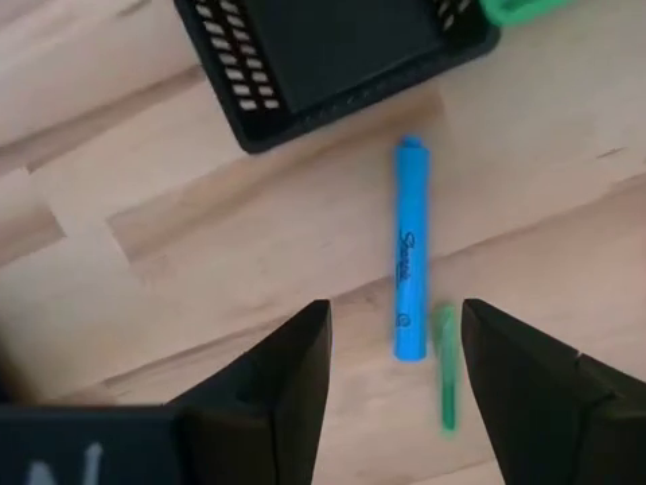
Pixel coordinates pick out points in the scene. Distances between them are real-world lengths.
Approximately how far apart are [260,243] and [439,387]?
13.9cm

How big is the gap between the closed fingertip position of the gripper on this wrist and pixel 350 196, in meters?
0.140

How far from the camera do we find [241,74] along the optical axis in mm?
200

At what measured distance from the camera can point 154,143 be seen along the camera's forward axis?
25.2cm

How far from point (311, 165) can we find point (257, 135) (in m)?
0.053

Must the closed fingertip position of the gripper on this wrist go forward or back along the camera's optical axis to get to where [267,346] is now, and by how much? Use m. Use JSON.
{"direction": "back", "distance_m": 0.030}

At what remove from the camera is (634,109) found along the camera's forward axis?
20.4cm

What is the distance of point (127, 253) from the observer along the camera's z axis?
0.895 feet

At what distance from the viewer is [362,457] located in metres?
0.284

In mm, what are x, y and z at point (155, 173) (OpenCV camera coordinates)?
(-95, -39, 256)

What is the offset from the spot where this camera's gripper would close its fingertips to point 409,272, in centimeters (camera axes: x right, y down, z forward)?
(2.7, -0.4, 12.1)

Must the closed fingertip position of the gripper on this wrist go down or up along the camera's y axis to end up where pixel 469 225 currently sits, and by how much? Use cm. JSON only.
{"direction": "up", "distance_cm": 2.9}

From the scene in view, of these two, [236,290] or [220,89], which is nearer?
[220,89]

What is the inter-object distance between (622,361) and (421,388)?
0.387 ft

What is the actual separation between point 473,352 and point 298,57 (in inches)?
7.16

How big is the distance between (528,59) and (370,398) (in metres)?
0.211

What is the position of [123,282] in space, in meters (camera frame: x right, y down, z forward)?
(-0.122, 0.025, 0.279)

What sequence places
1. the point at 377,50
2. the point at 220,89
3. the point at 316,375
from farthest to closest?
the point at 377,50, the point at 220,89, the point at 316,375

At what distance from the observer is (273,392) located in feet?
0.203

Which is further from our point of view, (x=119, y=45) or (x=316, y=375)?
(x=119, y=45)

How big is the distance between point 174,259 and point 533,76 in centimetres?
22.3

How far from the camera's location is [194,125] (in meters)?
0.246

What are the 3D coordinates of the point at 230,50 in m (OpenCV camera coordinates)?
(-0.041, -0.085, 0.198)

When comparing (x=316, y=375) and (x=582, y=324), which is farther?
(x=582, y=324)

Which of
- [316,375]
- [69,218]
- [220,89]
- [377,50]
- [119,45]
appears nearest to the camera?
[316,375]

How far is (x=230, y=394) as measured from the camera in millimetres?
62

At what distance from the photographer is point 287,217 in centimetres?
25.0
